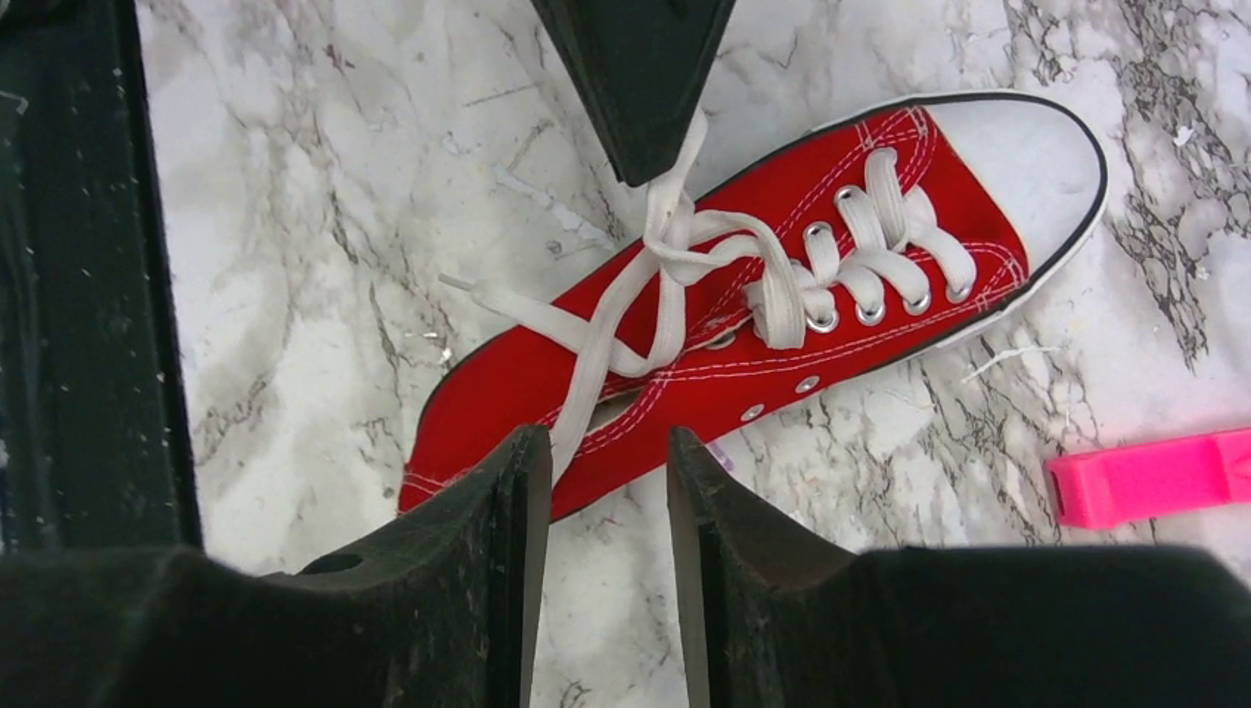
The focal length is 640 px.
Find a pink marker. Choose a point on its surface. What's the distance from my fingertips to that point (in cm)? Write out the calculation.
Where the fingertips would meet: at (606, 439), depth ≈ 14.9 cm
Pink marker: at (1161, 478), depth ≈ 22.6 cm
Forward = object depth - fingertip depth = 22.6 - 14.9 = 7.7 cm
Right of the fingertips ≈ 19.6 cm
Down from the fingertips ≈ 2.4 cm
Straight-line distance = sqrt(forward^2 + right^2 + down^2) = sqrt(7.7^2 + 19.6^2 + 2.4^2) = 21.2 cm
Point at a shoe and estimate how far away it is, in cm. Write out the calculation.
Location: (879, 239)
Edges: (427, 405), (1075, 116)
Size in the image = sqrt((1075 - 427)^2 + (405 - 116)^2) = 710 px
Real size ≈ 22.9 cm
Distance = focal length * real size / size in the image = 640 * 22.9 / 710 = 20.6 cm
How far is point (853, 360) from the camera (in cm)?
19.8
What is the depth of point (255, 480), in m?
0.24
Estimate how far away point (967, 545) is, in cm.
23.4
